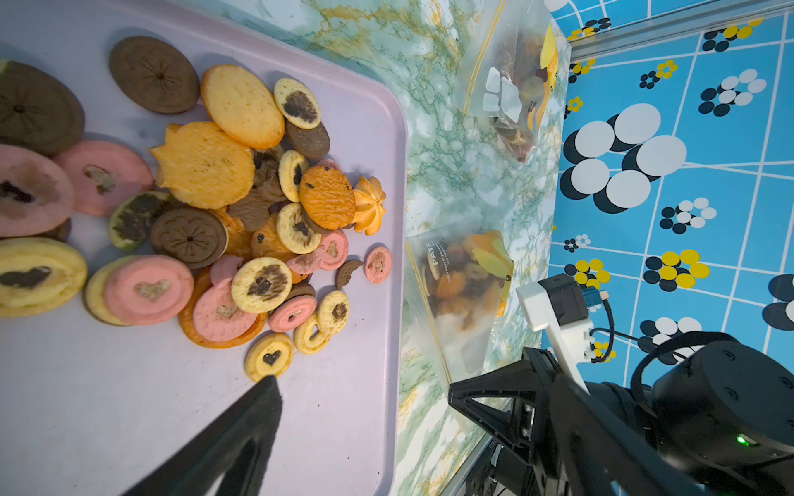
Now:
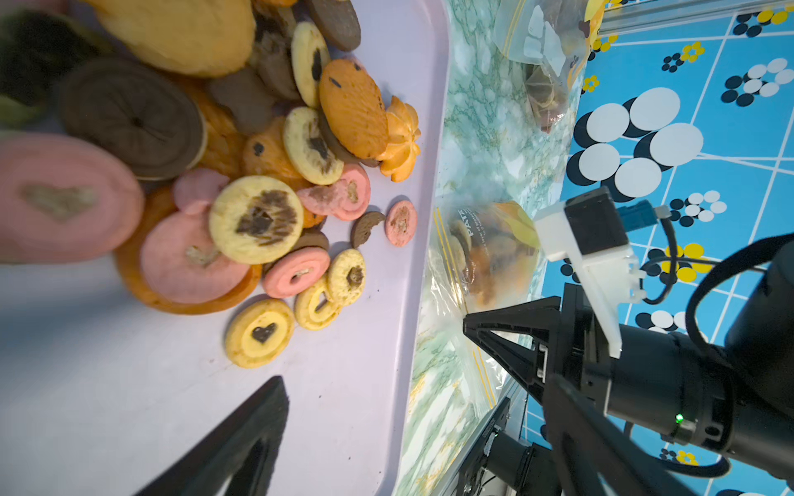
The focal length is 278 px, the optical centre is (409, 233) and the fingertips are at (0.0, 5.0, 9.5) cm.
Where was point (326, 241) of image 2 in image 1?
[312, 289]
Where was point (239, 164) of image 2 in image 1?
[249, 248]
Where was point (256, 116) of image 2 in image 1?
[258, 218]
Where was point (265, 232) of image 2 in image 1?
[266, 292]
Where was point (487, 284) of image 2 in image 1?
[465, 308]
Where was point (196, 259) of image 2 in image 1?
[224, 313]
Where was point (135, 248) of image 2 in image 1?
[190, 310]
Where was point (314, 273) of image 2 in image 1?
[305, 312]
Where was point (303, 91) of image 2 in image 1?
[288, 195]
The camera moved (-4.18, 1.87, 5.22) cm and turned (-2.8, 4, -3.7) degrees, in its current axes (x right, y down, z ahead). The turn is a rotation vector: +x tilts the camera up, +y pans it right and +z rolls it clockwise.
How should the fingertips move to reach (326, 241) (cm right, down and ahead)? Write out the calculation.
Same point in image 1: (312, 289)
Lens distortion: small
Without the rotation = (312, 289) rotated by (2.8, -4, 3.7) degrees = (287, 269)
Disparity in x = 287 - 326 = -39 px
Pixels from centre = 287 - 409 = -122 px
Depth = (focal length * move right - pixels from centre * move ahead) / disparity = (278 * (-4.18) - (-122) * 5.22) / (-39) = (-1162.04 - (-636.84)) / (-39) = -525.2 / (-39) = 13.5 cm
Right of the camera = (x - centre x) * depth / focal length = (326 - 409) * 13.5 / 278 = -4.0 cm
Down from the camera = (y - centre y) * depth / focal length = (241 - 233) * 13.5 / 278 = 0.4 cm
From the fingertips = (right, down, depth) - fingertips = (-4.0, 0.4, 13.5) - (0.0, 5.0, 9.5) = (-4.0, -4.6, 4.0) cm
If I closed now, would that point be between the fingertips? no
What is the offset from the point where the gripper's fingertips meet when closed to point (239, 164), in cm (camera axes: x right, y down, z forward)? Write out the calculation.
Same point in image 1: (249, 248)
Lens distortion: small, but non-square pixels can throw off triangulation
Depth: about 10.5 cm
Right of the camera = (x - centre x) * depth / focal length = (239 - 409) * 10.5 / 278 = -6.4 cm
Down from the camera = (y - centre y) * depth / focal length = (164 - 233) * 10.5 / 278 = -2.6 cm
From the fingertips = (right, down, depth) - fingertips = (-6.4, -2.6, 10.5) - (0.0, 5.0, 9.5) = (-6.4, -7.6, 1.0) cm
If I closed now, would that point be between the fingertips? no
